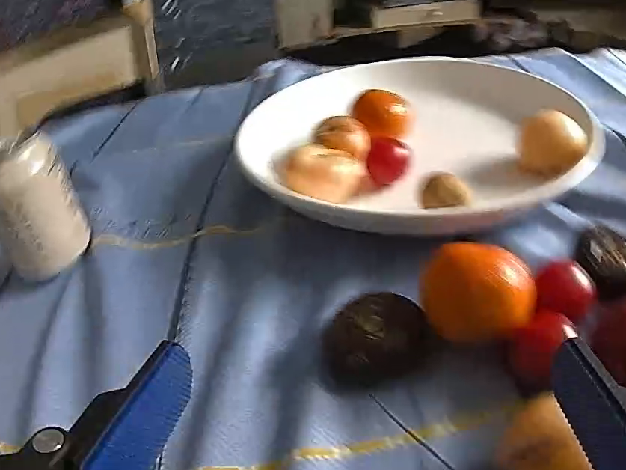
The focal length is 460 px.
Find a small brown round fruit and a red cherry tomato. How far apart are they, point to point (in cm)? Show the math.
Small brown round fruit: at (443, 189), depth ≈ 25.4 cm
Red cherry tomato: at (390, 156), depth ≈ 28.7 cm
Gap across the image ≈ 3.7 cm
Depth gap = 28.7 - 25.4 = 3.3 cm
Distance = √(gap across the image² + depth gap²) = √(3.7² + 3.3²) = 5.0 cm
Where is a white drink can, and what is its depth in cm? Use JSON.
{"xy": [24, 186], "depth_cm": 21.9}
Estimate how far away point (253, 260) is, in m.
0.26
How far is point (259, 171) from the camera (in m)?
0.28
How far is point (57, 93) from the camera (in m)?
1.12
